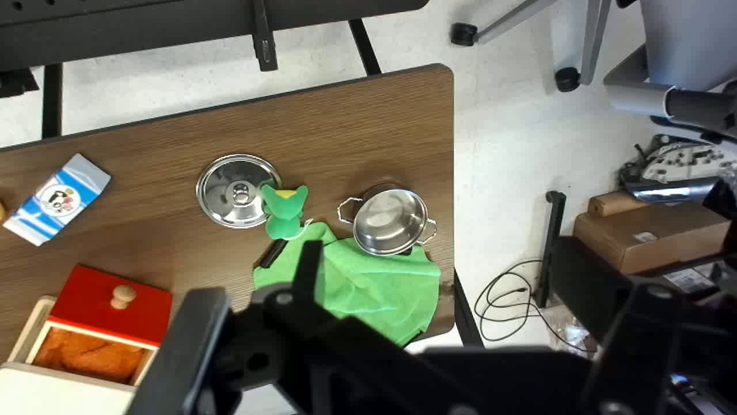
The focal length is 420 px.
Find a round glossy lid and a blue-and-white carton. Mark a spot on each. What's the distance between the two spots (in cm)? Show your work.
Round glossy lid: pixel (223, 198), depth ≈ 50.3 cm
Blue-and-white carton: pixel (58, 198), depth ≈ 42.5 cm
Gap in the image plane ≈ 13.8 cm
Depth gap = 50.3 - 42.5 = 7.8 cm
Distance = sqrt(gap in the image plane^2 + depth gap^2) = sqrt(13.8^2 + 7.8^2) = 15.9 cm
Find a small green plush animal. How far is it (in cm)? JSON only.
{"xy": [283, 210], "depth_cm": 49.4}
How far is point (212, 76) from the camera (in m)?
1.035
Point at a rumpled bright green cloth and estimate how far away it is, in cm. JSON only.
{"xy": [369, 283], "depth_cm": 58.8}
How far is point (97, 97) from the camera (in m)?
0.998
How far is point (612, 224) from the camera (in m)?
1.449
